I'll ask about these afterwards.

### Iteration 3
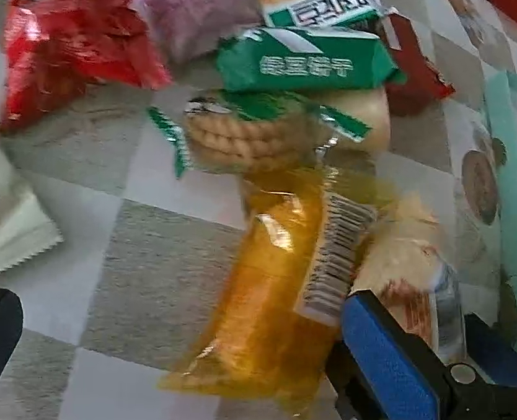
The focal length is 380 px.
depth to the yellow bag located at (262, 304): 12.5 cm
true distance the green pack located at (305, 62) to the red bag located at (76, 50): 9.6 cm
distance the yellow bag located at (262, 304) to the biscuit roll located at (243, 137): 6.0 cm
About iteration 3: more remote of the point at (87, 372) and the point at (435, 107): the point at (435, 107)

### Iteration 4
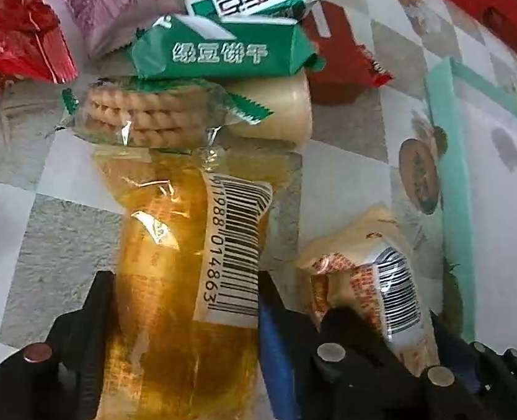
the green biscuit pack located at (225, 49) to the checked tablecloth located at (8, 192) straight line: 11.2 cm
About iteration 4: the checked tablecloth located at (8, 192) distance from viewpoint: 13.7 cm
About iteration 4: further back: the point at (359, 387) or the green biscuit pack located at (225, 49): the green biscuit pack located at (225, 49)
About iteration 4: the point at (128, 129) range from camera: 11.6 cm
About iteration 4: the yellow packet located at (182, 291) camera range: 9.4 cm
